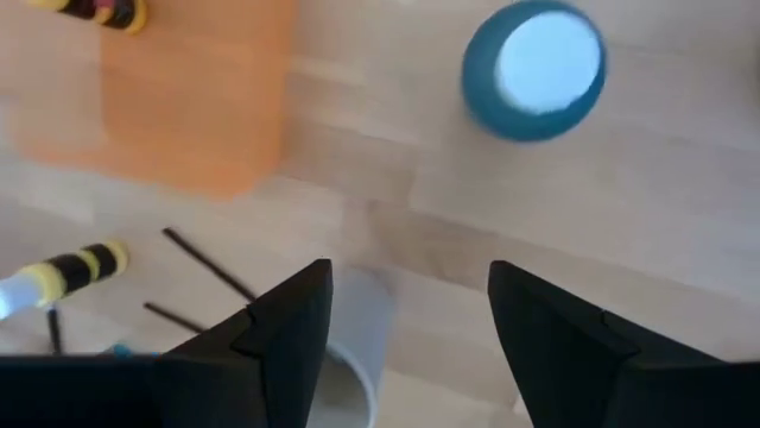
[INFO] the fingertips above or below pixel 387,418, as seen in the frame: Above.
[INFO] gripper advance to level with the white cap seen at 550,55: 2.4 cm.
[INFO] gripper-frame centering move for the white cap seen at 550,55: Right 3.9 cm / up 5.9 cm.
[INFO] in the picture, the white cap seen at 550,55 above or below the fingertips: Above.
